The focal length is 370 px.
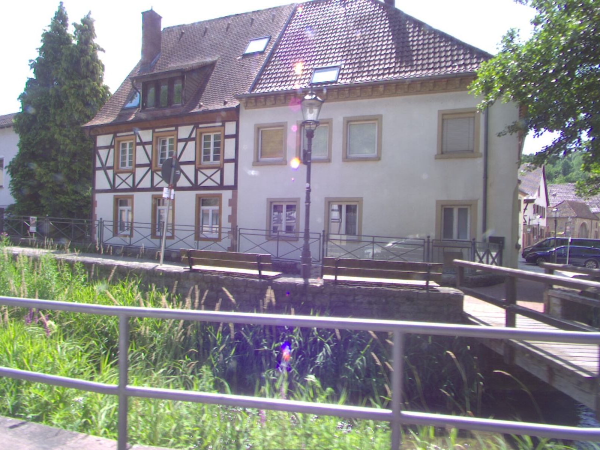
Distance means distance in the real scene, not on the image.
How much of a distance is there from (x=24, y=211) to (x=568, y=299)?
23.1m

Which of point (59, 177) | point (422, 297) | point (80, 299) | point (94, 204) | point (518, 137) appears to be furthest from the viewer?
point (59, 177)

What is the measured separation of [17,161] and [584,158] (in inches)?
966

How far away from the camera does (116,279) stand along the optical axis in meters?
7.94

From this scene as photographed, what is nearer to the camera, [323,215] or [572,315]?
[572,315]

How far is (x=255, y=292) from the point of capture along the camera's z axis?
6.74 metres

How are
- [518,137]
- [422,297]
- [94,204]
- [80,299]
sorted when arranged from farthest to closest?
1. [94,204]
2. [518,137]
3. [80,299]
4. [422,297]

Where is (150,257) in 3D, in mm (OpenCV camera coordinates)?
(-5204, 1093, 12593)

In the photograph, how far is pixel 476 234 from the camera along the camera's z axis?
483 inches

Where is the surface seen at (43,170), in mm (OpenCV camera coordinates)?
(-13299, -2739, 18654)

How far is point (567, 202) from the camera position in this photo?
65653 millimetres

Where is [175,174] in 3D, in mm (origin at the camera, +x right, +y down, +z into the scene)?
(-2956, -1135, 8624)

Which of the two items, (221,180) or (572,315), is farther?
(221,180)

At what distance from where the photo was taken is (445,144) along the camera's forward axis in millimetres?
12803

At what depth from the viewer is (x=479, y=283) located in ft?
32.7

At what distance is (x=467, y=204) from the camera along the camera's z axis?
12.4 metres

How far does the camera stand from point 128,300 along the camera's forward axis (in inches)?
282

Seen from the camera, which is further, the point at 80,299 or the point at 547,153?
the point at 547,153

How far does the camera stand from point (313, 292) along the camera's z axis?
6.49 meters

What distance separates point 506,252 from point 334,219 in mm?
5754

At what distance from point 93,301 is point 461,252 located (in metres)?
10.8

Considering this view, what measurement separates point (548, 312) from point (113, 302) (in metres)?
8.27

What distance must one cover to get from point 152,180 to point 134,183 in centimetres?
104
